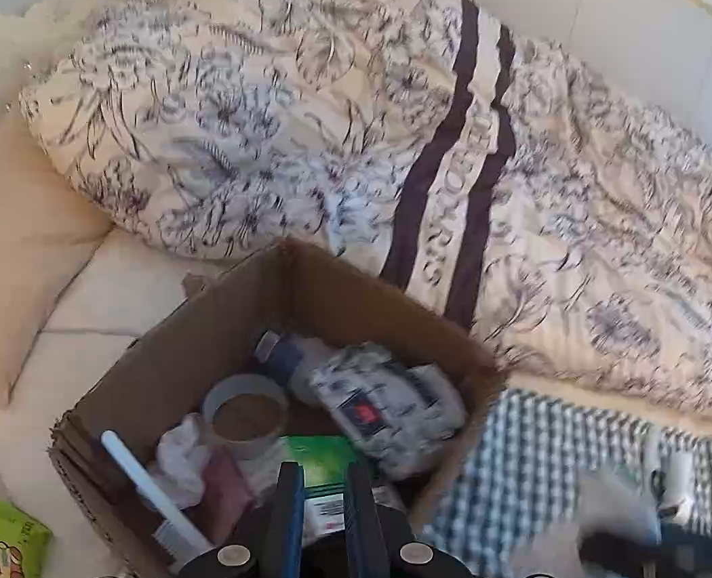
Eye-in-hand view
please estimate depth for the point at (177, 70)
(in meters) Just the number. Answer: 0.413
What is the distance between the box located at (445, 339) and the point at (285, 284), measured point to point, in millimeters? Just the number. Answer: 148
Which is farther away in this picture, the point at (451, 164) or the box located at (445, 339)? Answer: point at (451, 164)
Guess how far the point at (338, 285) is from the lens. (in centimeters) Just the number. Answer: 34.4
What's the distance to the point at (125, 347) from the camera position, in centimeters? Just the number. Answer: 40.4
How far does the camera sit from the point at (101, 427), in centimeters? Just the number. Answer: 23.6
